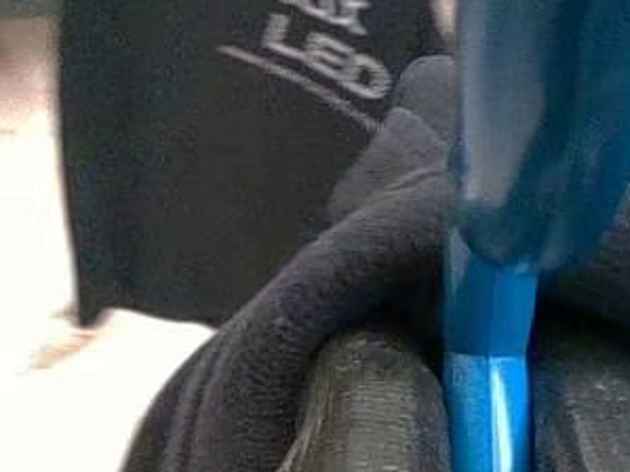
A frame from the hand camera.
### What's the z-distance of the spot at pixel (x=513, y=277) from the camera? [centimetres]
Estimated at 6.7 cm.

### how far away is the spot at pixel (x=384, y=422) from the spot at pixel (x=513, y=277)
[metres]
Roughly 0.016 m.

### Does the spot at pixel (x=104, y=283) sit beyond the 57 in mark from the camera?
No.

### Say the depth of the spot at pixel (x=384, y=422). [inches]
I'd say 2.7 in.

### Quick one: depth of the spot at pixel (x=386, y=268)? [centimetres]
Roughly 8.2 cm from the viewpoint.

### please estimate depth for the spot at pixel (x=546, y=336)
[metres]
Depth: 0.078 m.

